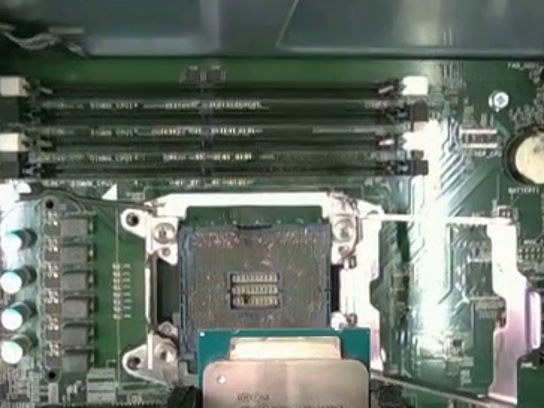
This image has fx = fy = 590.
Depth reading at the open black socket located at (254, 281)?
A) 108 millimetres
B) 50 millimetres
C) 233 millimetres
C
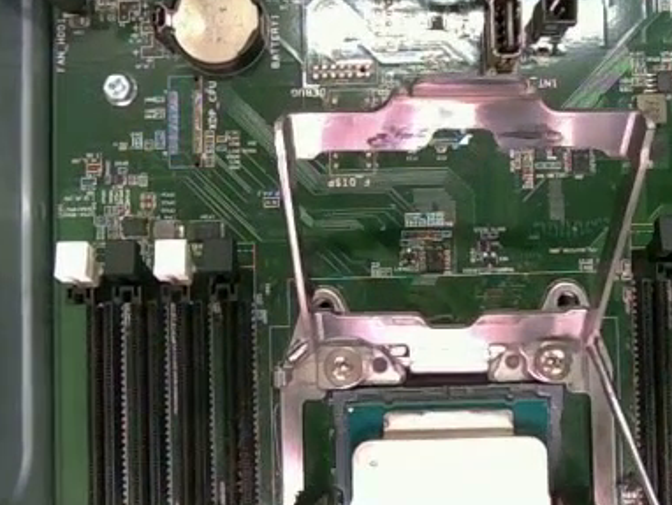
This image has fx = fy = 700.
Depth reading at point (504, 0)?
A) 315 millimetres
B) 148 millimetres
B
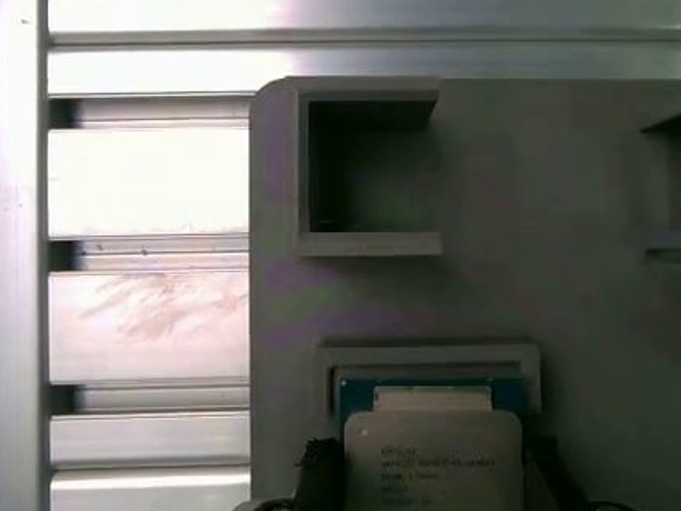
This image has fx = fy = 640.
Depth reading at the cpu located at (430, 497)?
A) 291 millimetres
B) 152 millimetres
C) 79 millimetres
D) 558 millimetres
B
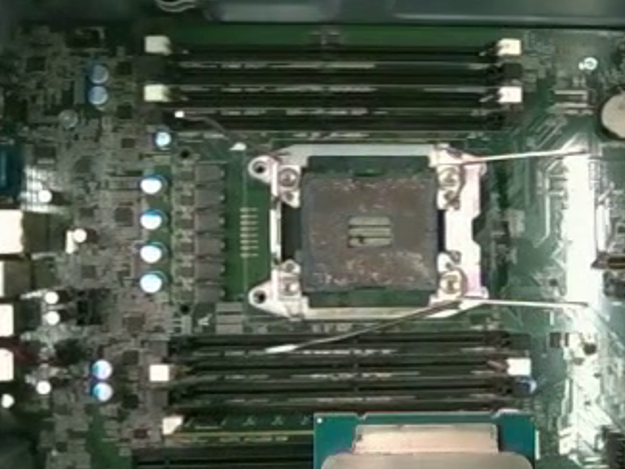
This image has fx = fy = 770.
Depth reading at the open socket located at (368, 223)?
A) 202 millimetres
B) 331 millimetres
B
